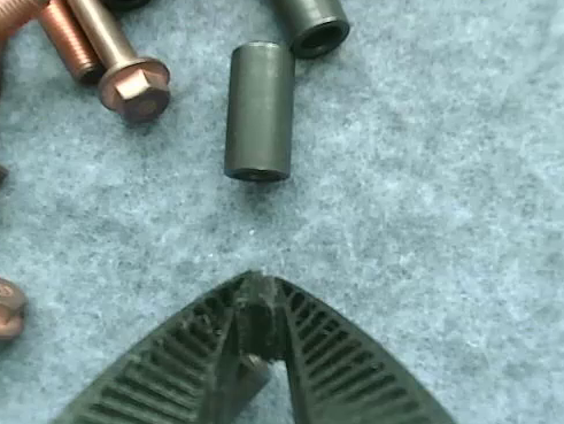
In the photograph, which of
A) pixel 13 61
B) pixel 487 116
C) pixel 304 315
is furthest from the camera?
pixel 13 61

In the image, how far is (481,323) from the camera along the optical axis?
0.131 metres

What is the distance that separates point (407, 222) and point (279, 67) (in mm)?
53

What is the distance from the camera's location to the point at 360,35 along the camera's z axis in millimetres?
144

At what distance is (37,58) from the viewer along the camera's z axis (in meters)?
0.160

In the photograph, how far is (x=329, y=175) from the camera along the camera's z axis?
0.463 ft

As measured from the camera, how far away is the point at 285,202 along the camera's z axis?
14.2 cm

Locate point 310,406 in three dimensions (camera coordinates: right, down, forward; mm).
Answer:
(5, 32, 88)

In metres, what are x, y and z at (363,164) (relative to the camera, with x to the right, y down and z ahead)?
(0.022, -0.013, 0.140)

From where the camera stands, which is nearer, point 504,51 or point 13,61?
point 504,51

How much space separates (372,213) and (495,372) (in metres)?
0.050

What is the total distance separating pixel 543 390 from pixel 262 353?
7.0 cm

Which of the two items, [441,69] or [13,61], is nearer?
[441,69]

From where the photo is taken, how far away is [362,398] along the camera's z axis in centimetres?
8.9

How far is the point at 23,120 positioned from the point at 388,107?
10.9 cm

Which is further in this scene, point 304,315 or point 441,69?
point 441,69

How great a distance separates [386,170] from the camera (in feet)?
0.456

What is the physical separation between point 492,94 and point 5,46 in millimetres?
146

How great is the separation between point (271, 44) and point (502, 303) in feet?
0.292

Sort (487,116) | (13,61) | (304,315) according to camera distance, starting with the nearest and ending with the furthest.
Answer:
(304,315) → (487,116) → (13,61)

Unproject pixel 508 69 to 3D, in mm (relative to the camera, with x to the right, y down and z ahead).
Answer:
(61, -38, 137)

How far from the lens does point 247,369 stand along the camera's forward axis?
0.392ft

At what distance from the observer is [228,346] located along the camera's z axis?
0.106m
